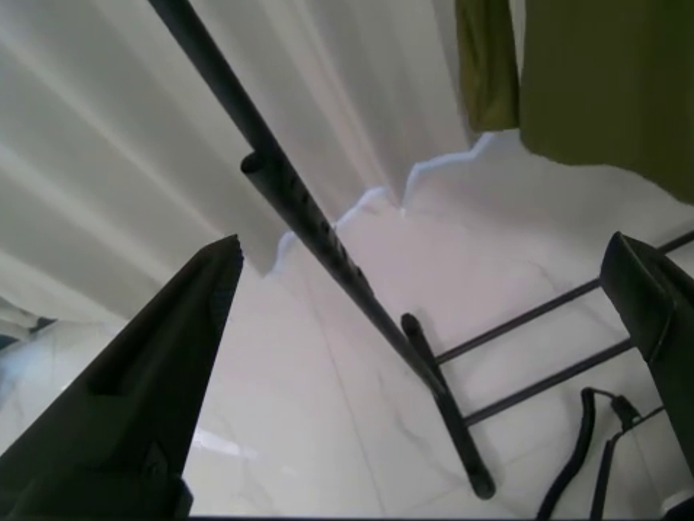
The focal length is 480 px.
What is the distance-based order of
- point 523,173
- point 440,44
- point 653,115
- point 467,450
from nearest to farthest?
point 653,115, point 467,450, point 440,44, point 523,173

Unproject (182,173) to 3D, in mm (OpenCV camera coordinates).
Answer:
(-357, -189, 1062)

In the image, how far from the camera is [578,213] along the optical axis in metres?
1.070

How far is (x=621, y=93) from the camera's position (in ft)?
1.704

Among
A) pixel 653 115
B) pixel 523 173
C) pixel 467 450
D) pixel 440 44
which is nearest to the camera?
pixel 653 115

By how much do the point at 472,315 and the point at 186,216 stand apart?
72.5 cm

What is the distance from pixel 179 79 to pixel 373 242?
0.589m

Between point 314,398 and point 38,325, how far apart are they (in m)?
0.929

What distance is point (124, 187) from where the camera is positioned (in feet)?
3.503

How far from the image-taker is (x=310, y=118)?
1.085 metres

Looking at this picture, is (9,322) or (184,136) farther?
(9,322)

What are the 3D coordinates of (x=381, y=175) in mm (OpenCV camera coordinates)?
(91, -217, 1207)

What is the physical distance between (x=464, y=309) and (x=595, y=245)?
0.326 m

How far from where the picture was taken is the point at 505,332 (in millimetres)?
991

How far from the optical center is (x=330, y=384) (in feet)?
3.561

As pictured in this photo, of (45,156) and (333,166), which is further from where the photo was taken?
(333,166)

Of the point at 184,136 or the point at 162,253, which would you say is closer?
the point at 184,136

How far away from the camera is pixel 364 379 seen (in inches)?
41.83

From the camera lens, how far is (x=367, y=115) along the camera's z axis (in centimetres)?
108.3

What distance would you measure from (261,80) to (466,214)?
1.904 feet

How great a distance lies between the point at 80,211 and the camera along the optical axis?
1.080 meters

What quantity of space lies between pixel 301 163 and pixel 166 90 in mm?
333

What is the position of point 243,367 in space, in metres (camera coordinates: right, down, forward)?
(-0.254, 0.267, 1.193)
